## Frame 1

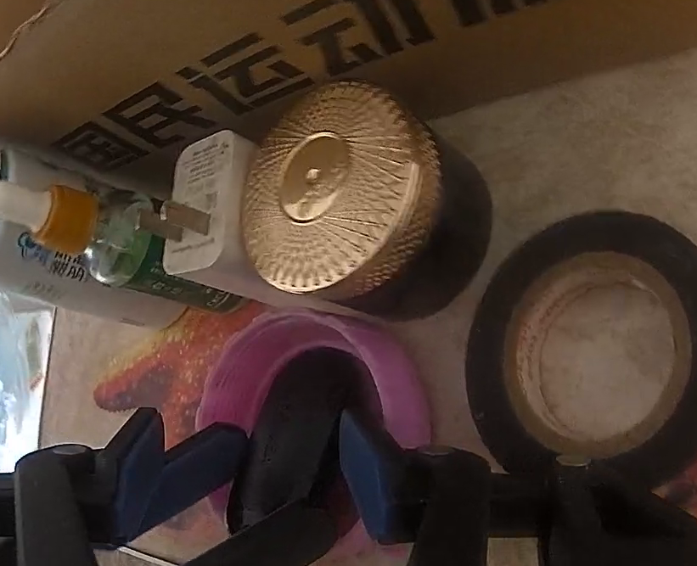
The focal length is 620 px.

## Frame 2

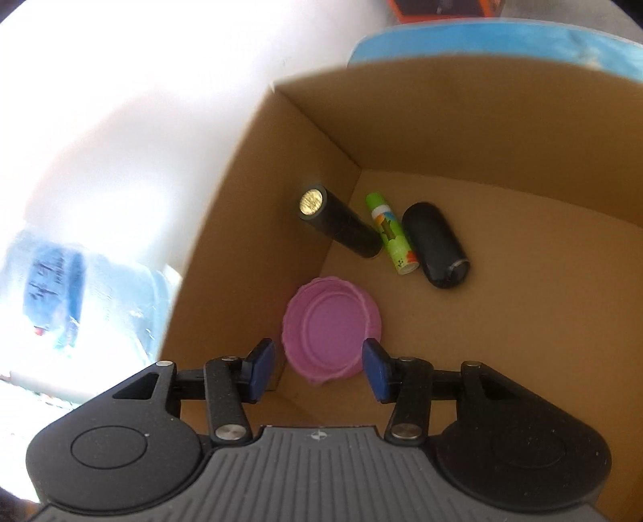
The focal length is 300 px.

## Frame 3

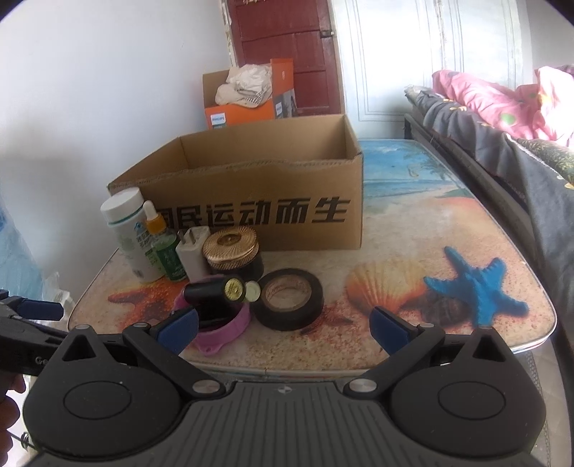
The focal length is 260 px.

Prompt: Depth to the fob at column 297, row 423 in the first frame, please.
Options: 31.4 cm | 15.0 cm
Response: 15.0 cm

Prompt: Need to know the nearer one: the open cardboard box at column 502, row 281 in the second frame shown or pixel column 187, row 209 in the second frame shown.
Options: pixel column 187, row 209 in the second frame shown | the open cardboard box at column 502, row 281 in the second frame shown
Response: the open cardboard box at column 502, row 281 in the second frame shown

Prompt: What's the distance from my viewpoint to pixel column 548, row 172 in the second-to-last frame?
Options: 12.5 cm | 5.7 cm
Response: 12.5 cm

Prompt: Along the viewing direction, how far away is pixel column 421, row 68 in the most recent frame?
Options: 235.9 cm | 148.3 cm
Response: 148.3 cm

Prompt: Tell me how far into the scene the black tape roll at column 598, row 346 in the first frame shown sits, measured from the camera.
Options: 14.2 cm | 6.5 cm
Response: 14.2 cm

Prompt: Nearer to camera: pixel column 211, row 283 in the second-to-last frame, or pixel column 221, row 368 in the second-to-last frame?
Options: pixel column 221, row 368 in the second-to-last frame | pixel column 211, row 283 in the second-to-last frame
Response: pixel column 221, row 368 in the second-to-last frame

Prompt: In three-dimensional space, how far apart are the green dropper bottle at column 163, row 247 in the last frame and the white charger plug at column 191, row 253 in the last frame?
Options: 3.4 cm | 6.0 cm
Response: 3.4 cm

